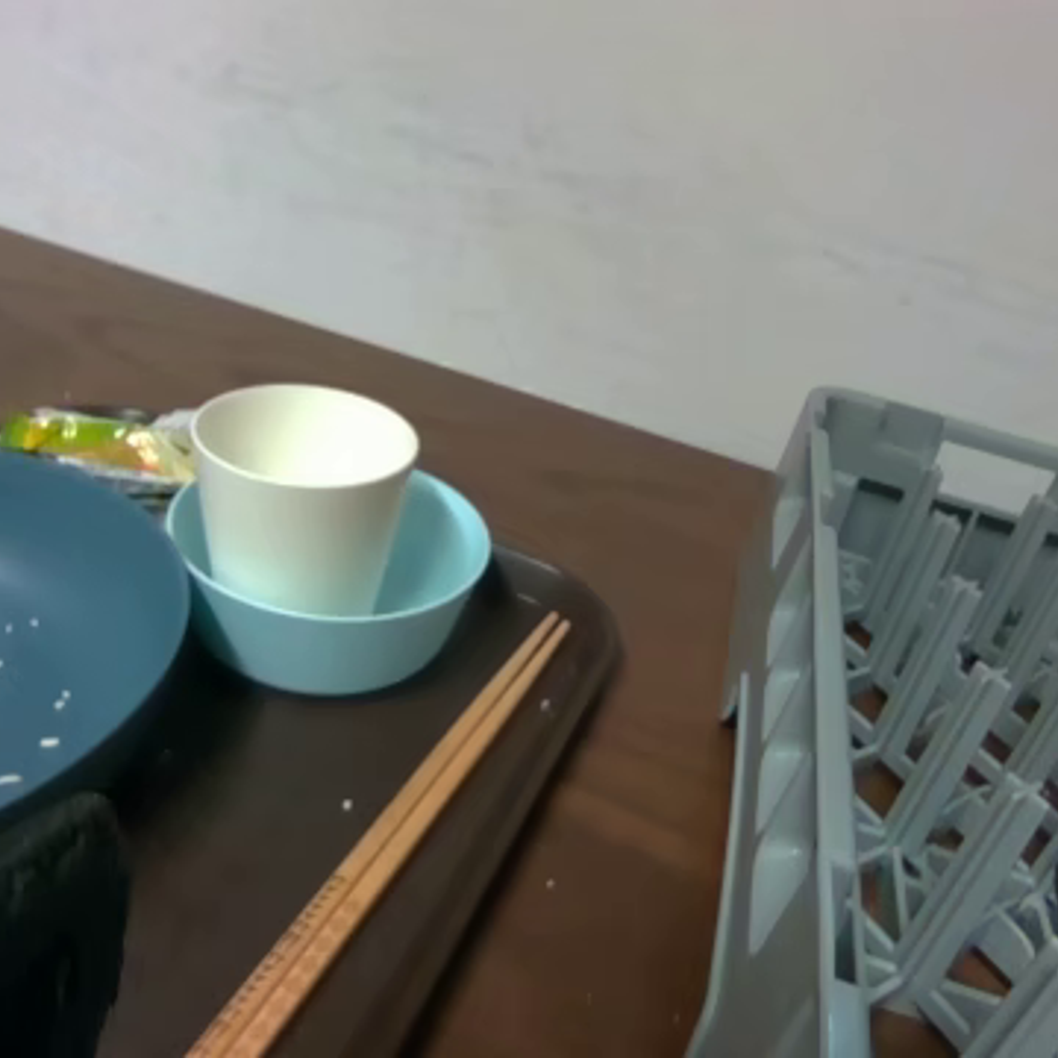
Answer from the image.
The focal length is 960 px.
required jaw opening for the white cup at pixel column 304, row 445: 7 centimetres
the white cup at pixel column 304, row 445 depth estimate: 35 centimetres
point-to-point distance the light-blue bowl at pixel column 298, row 650–the white cup at pixel column 304, row 445: 8 centimetres
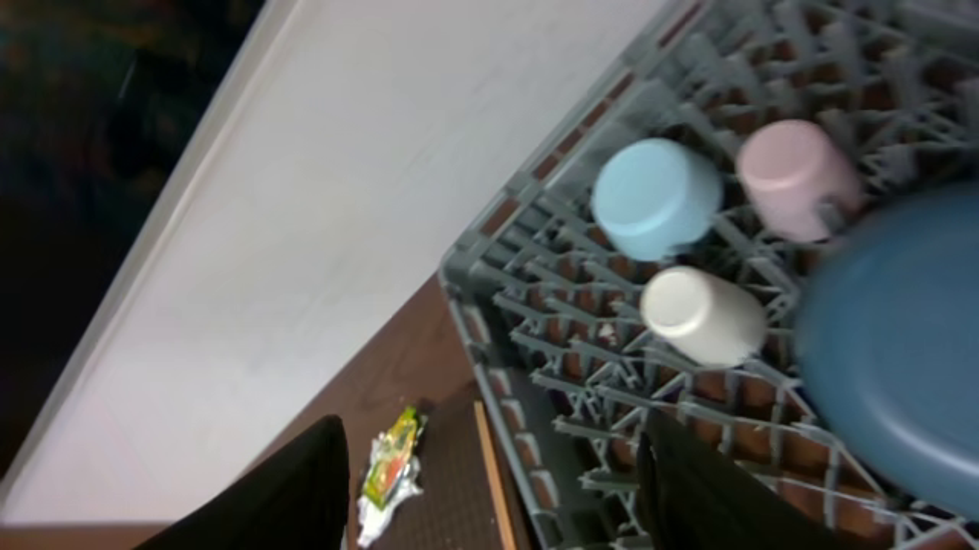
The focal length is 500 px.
required jaw opening for the small light-blue bowl at pixel column 658, row 193: 11 centimetres
the small light-blue bowl at pixel column 658, row 193 depth estimate: 43 centimetres
point-to-point distance the small light-blue bowl at pixel column 658, row 193–the white cup at pixel column 705, row 315: 12 centimetres
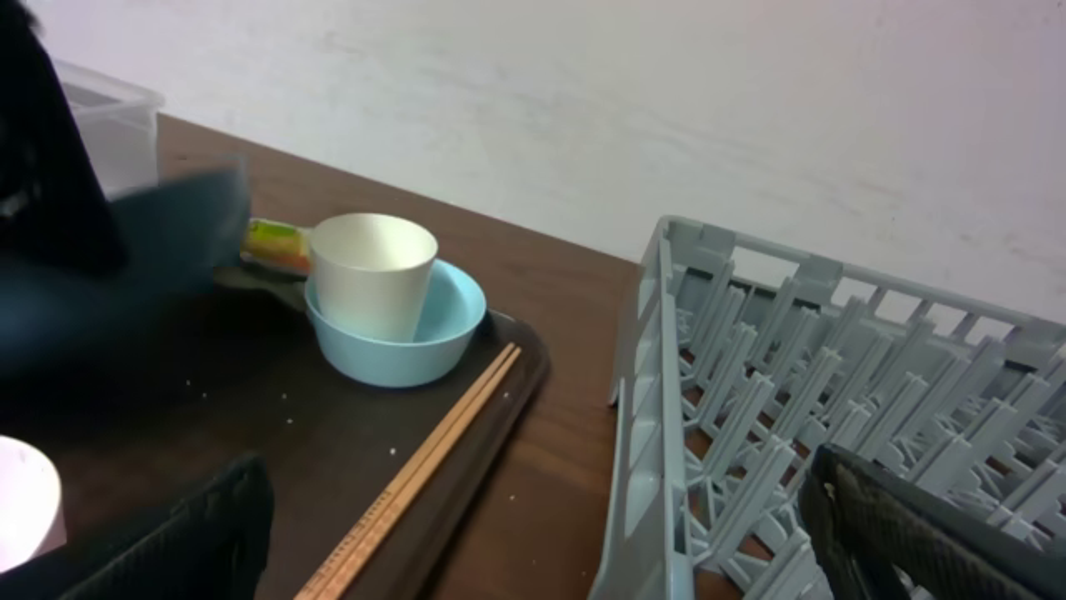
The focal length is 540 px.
the white cup at pixel column 372, row 249 depth estimate: 35 centimetres
point-to-point distance the black tray at pixel column 209, row 385–the light-blue bowl at pixel column 378, row 364: 10 centimetres
